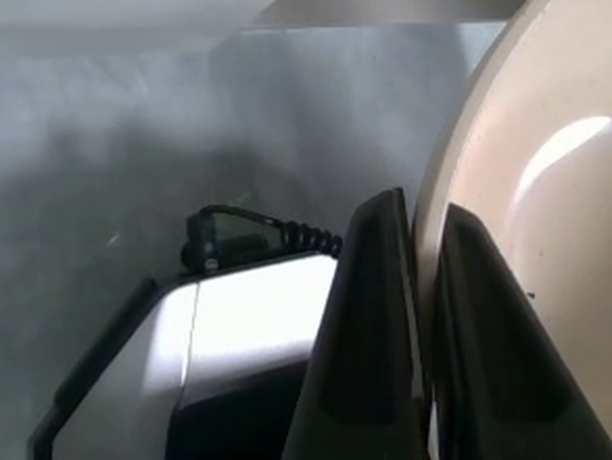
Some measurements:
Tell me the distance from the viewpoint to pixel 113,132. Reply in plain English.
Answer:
The camera is 72.4 cm from pixel 113,132.
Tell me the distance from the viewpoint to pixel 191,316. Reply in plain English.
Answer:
The camera is 54.7 cm from pixel 191,316.
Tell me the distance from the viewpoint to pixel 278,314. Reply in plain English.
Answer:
The camera is 57.6 cm from pixel 278,314.
